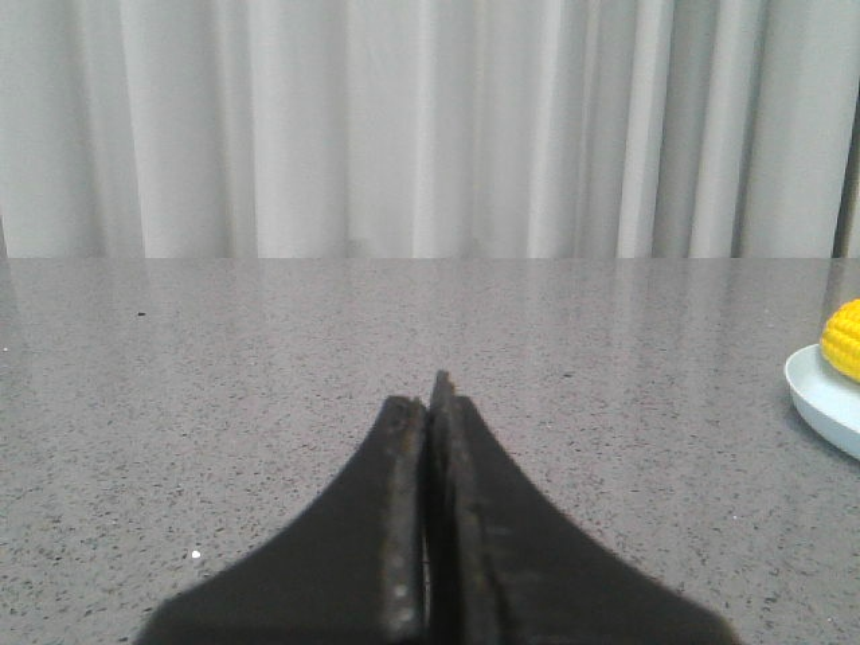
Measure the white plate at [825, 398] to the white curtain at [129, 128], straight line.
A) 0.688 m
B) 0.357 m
A
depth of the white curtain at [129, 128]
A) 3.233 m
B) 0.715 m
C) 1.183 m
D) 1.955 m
B
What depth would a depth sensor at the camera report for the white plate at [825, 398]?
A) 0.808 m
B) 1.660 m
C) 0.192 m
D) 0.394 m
D
